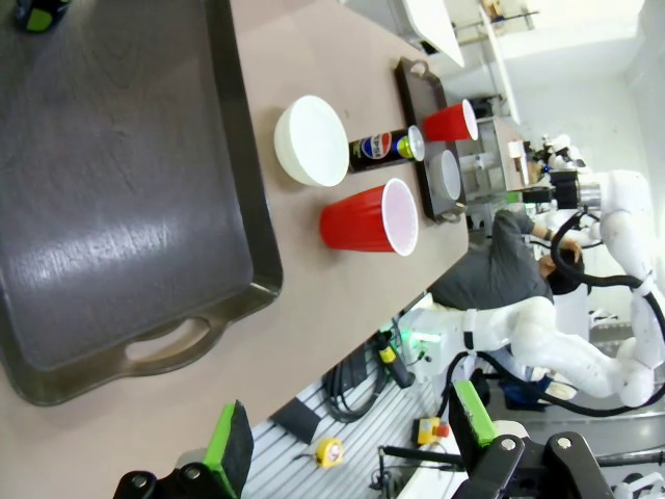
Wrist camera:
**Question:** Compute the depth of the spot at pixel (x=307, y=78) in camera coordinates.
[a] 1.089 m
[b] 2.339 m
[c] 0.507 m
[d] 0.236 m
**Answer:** [c]

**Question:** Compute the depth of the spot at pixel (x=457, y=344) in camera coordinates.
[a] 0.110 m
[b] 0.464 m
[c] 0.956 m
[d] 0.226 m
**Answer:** [c]

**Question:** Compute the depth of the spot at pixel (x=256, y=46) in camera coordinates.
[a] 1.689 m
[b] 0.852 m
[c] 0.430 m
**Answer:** [c]

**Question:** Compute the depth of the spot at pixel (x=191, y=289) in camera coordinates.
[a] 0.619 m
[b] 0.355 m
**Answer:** [b]

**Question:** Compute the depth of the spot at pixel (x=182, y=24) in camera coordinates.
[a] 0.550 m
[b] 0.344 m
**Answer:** [b]

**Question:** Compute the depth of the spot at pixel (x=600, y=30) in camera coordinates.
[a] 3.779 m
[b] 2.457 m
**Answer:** [b]

